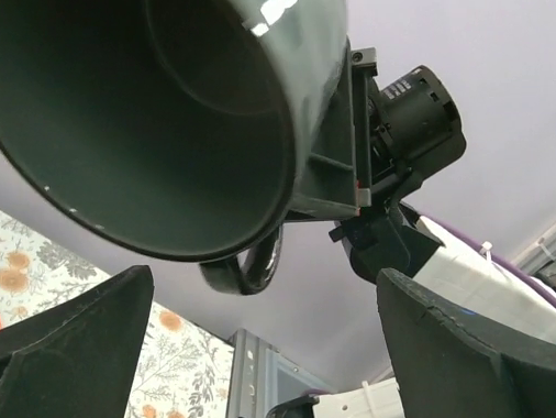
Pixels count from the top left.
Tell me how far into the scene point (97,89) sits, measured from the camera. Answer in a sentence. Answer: The depth of point (97,89) is 14.1 centimeters.
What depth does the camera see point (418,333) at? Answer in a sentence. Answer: Point (418,333) has a depth from the camera of 10.8 centimeters.
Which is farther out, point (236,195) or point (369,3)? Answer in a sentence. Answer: For point (236,195) versus point (369,3), the deeper object is point (369,3).
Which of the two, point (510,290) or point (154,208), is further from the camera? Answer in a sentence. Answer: Of the pair point (510,290) and point (154,208), the one farther out is point (510,290).
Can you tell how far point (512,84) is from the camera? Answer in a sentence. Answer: As far as I can tell, point (512,84) is 61.7 centimeters from the camera.
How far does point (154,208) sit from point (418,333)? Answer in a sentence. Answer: The distance separating point (418,333) and point (154,208) is roughly 8.4 centimeters.
